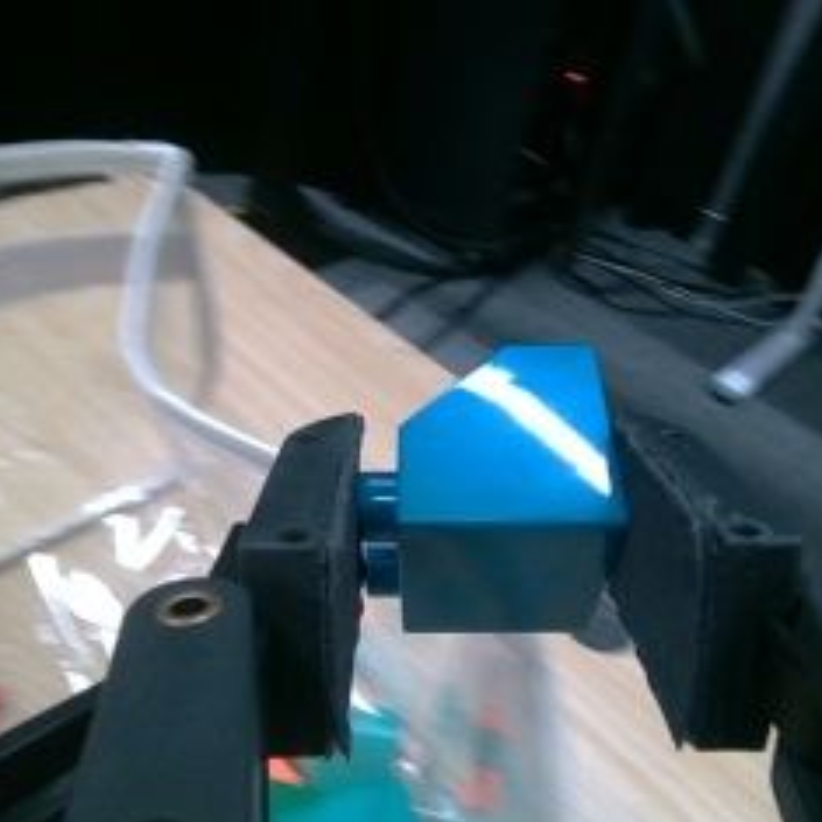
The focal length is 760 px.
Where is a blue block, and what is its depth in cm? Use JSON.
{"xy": [512, 512], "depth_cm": 8.5}
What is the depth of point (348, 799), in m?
0.218
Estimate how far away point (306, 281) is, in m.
0.590
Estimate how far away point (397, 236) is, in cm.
177.8
